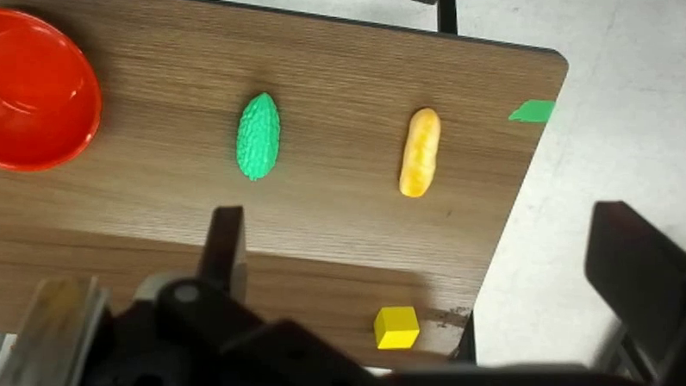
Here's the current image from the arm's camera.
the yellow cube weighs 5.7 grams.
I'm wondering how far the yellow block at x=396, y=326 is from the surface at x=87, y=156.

41.8 cm

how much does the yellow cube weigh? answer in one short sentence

the yellow cube weighs 5.7 grams.

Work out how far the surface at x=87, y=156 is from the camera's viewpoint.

65.0 cm

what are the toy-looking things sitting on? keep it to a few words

a brown wood-grain tabletop

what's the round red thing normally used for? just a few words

holding food

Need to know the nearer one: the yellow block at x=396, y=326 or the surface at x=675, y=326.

The surface at x=675, y=326

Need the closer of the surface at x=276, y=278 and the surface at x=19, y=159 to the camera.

The surface at x=19, y=159

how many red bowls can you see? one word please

one

